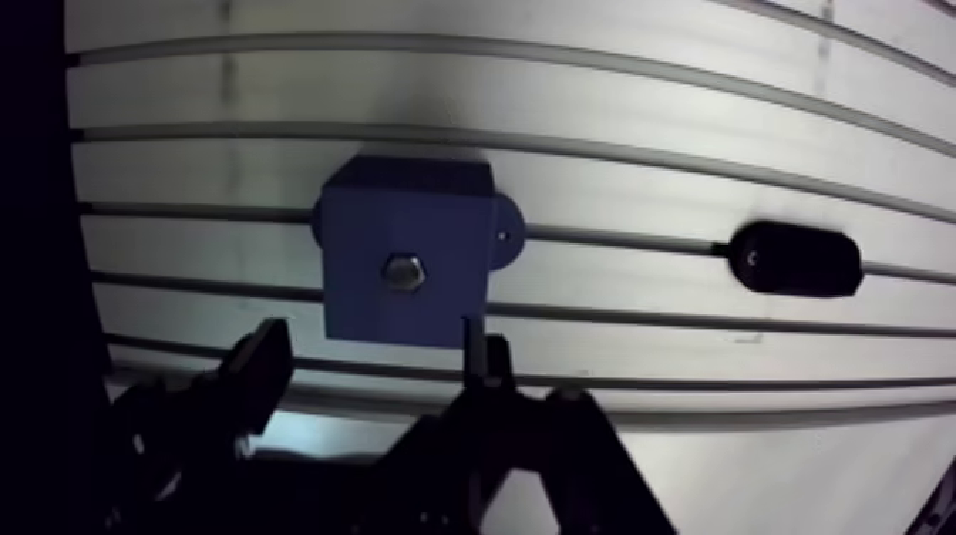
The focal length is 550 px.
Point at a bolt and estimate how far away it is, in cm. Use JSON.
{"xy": [403, 272], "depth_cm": 23.7}
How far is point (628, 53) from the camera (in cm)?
26.4
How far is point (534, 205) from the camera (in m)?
0.300
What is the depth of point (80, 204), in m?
0.297
